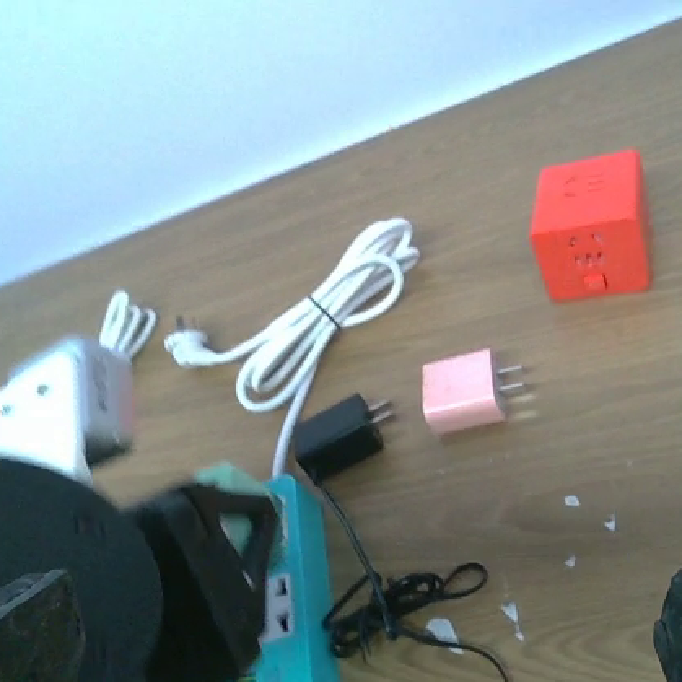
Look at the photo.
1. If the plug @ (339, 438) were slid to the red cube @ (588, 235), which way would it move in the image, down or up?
up
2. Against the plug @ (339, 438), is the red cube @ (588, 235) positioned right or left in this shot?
right
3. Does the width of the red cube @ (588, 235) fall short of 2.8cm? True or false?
False
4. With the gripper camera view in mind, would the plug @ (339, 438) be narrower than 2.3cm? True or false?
False
